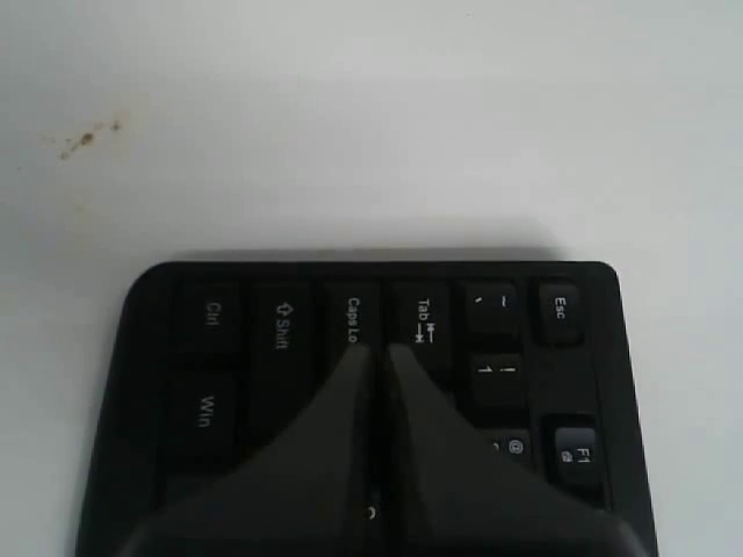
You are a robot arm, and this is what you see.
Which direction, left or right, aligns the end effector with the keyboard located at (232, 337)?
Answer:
Left
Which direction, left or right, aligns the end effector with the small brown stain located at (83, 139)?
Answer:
Left
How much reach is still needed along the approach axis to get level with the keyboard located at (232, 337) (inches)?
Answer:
1.3 inches
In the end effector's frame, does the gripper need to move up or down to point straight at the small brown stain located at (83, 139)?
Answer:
Up
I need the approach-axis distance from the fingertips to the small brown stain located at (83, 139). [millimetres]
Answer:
87 millimetres
